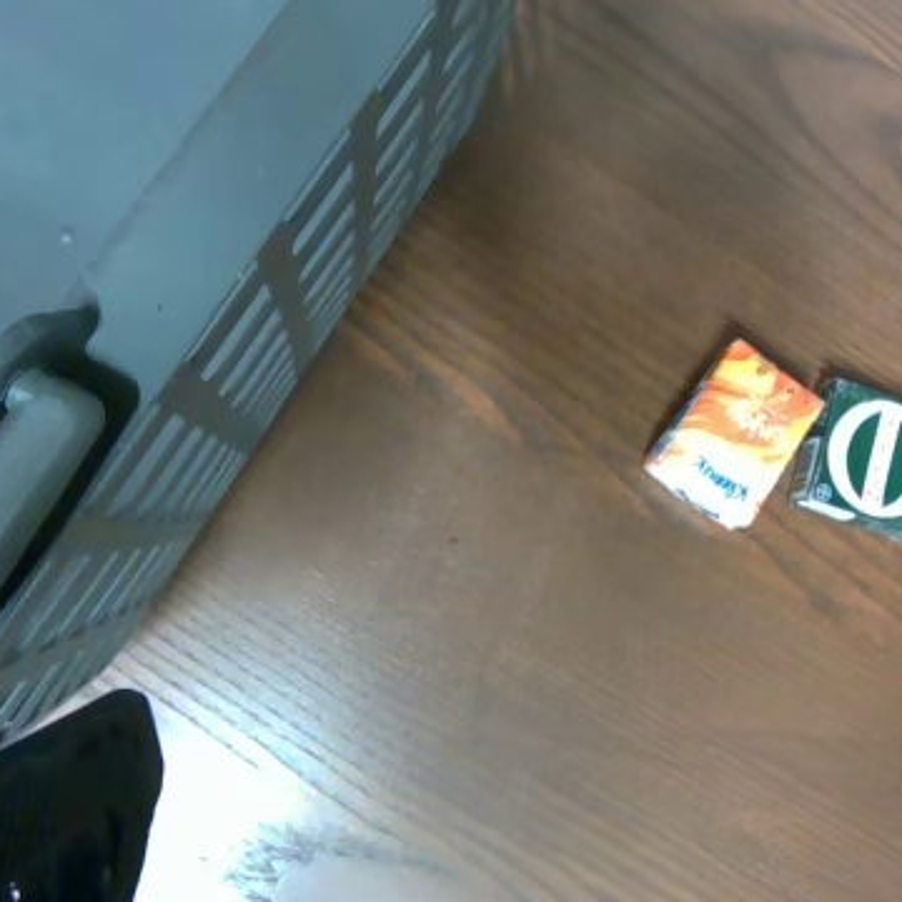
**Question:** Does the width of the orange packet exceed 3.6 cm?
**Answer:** Yes

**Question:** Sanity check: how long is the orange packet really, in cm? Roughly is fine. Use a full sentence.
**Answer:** In real life, the orange packet is about 8 cm long.

